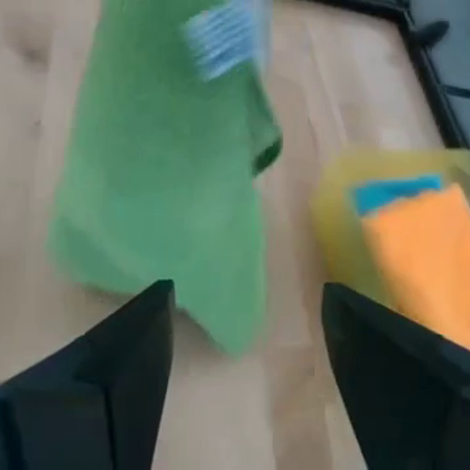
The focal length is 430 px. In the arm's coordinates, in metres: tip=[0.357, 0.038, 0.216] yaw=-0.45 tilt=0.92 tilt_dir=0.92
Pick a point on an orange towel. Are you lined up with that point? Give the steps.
Orange towel: at (452, 287)
Spot straight below the gripper: (142, 418)
Gap right in the picture ≈ 0.229 m
Gap up in the picture ≈ 0.096 m
Picture right, in the arm's axes = (cos(yaw), sin(yaw)) = (cos(-0.45), sin(-0.45)) = (0.900, -0.435)
Picture up, in the arm's axes = (-sin(yaw), cos(yaw)) = (0.435, 0.900)
Move = gap right × picture right + gap up × picture up = 0.229 × (0.900, -0.435) + 0.096 × (0.435, 0.900) = (0.248, -0.013) m
Goal = tip + move = (0.357, 0.038) + (0.248, -0.013) = (0.605, 0.025) m
Length of the move = √(0.248² + (-0.013)²) = 0.248 m
Lined up (within 0.02 m)? 0.248 ≥ 0.02, so no
